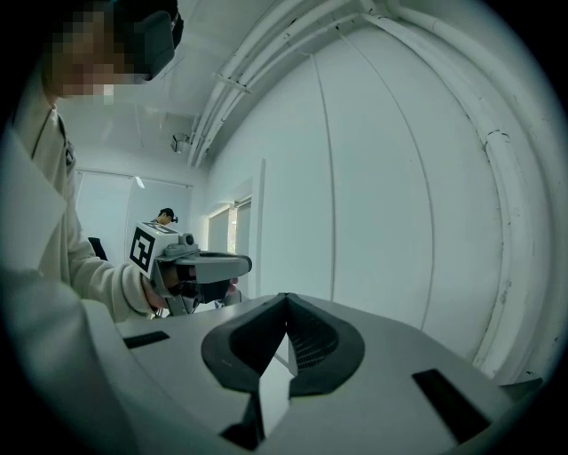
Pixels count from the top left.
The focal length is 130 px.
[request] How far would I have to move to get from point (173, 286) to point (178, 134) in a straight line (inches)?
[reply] ~120.2in
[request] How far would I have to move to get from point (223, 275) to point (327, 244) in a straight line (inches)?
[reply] ~15.4in
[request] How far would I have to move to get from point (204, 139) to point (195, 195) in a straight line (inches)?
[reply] ~43.3in
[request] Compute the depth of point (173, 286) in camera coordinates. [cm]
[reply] 15.4cm from the camera.
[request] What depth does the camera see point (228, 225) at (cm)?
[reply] 158.5cm or so.
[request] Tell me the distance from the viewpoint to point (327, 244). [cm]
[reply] Roughly 47.6cm from the viewpoint.
